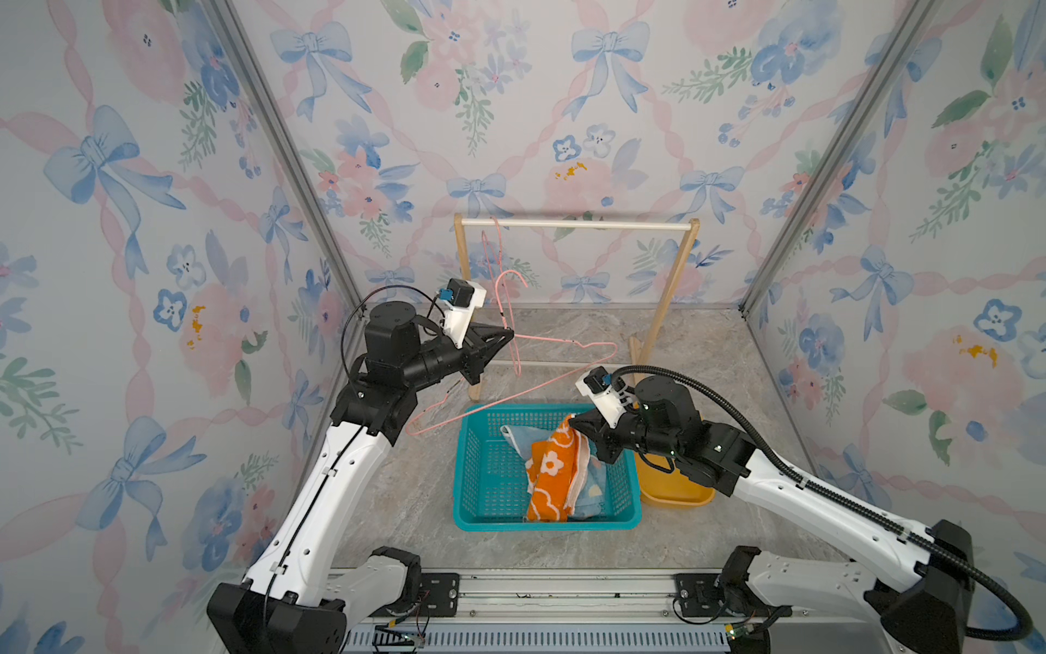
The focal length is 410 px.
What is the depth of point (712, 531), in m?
0.835
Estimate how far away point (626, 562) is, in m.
0.800
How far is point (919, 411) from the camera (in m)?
0.710
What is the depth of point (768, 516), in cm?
85.7
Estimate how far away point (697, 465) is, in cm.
53.3
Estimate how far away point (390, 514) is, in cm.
85.4
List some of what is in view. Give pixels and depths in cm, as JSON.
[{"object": "pink hanger with blue towel", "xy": [492, 259], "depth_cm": 114.3}]
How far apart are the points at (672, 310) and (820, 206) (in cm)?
43.4
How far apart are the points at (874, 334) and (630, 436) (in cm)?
59.4
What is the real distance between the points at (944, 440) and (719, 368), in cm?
46.8
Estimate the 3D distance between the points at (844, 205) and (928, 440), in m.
0.514
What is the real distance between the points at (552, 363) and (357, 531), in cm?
59.8
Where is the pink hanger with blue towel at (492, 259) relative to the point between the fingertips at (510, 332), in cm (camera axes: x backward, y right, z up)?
-48.3, -7.4, 22.4
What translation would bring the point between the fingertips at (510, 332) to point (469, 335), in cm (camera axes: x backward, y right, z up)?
7.1, -5.7, -0.7
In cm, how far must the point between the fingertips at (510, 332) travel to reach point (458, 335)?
11.0
